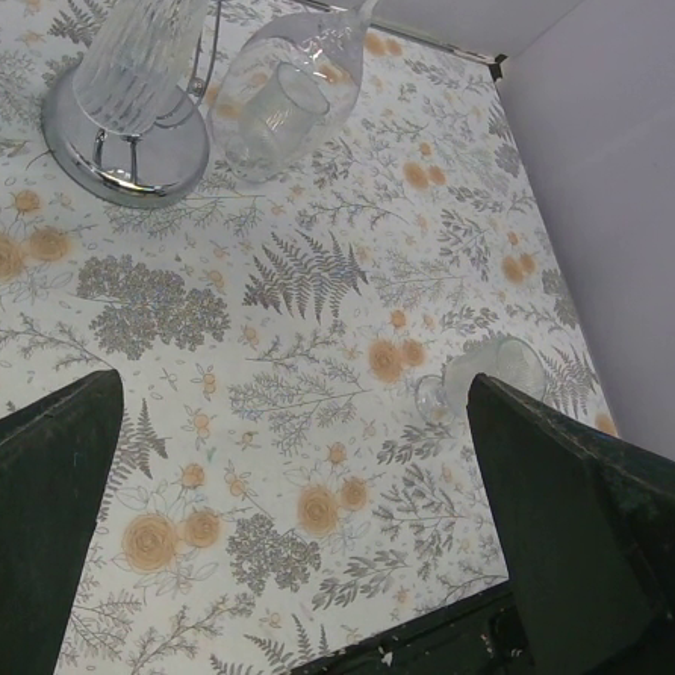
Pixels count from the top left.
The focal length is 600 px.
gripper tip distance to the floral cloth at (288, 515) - 14.6 in
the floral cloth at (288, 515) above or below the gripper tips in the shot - below
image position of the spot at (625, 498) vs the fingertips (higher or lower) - lower
